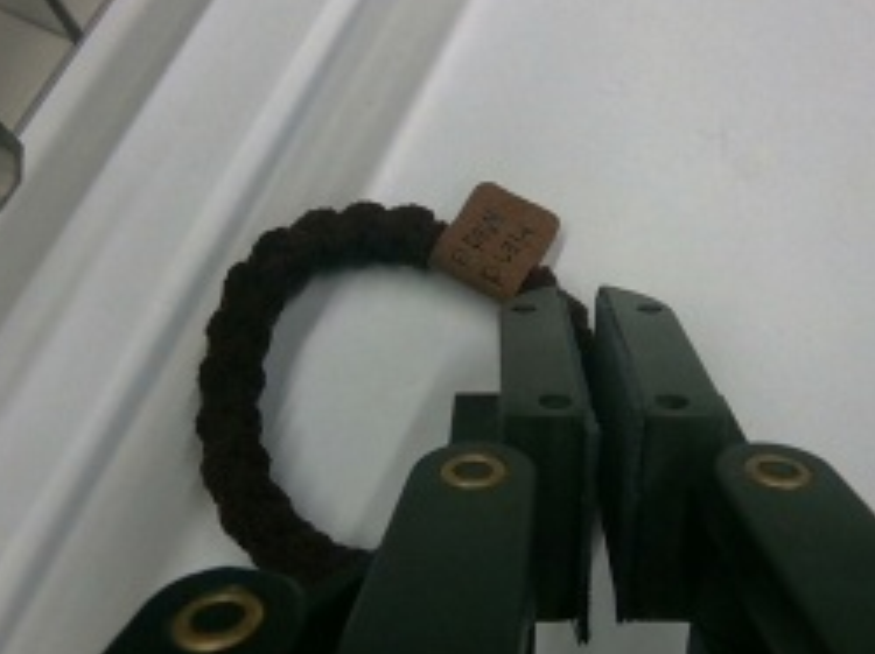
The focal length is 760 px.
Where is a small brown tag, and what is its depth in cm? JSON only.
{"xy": [491, 250], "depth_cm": 11.1}
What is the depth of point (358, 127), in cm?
12.1
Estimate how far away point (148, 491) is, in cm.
10.4
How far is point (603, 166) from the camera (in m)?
0.121
